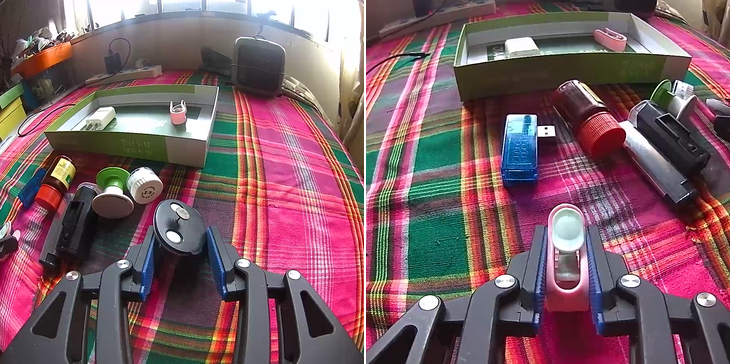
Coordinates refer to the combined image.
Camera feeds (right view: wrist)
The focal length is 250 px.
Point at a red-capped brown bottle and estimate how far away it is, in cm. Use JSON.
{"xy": [589, 117], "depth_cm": 15.6}
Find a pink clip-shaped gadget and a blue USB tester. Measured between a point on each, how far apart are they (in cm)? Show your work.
Pink clip-shaped gadget: at (566, 251), depth ≈ 10.2 cm
Blue USB tester: at (520, 148), depth ≈ 15.3 cm
Offset across the image ≈ 5.6 cm
Depth offset = 15.3 − 10.2 = 5.1 cm
Distance = √(offset across the image² + depth offset²) = √(5.6² + 5.1²) = 7.6 cm
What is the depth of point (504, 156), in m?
0.148
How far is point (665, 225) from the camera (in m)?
0.137
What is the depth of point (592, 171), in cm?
16.2
